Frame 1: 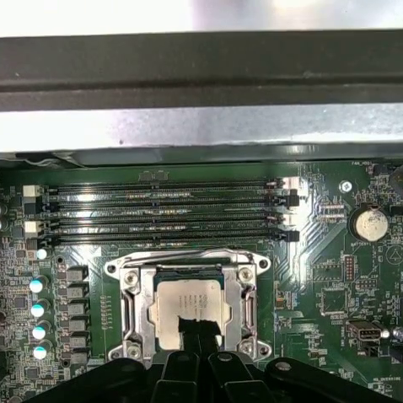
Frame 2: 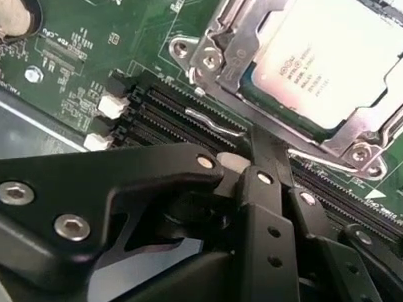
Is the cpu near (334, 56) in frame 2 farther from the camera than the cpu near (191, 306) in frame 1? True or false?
false
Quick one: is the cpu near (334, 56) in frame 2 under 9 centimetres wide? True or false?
true
